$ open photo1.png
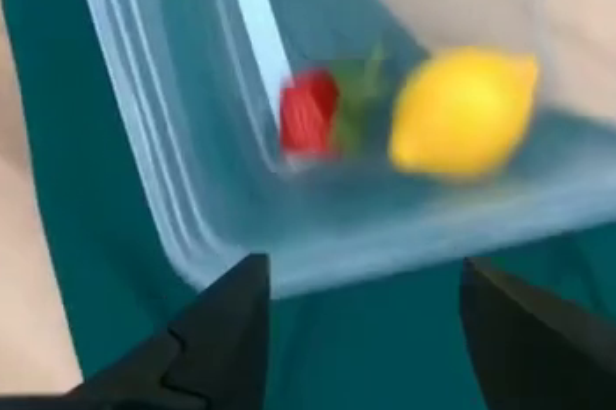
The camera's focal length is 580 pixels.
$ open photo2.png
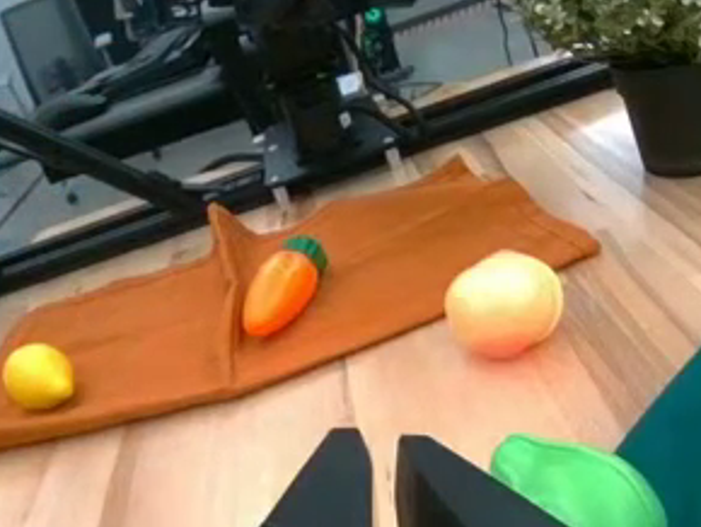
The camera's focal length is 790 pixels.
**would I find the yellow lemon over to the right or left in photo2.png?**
left

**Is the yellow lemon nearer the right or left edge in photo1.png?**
right

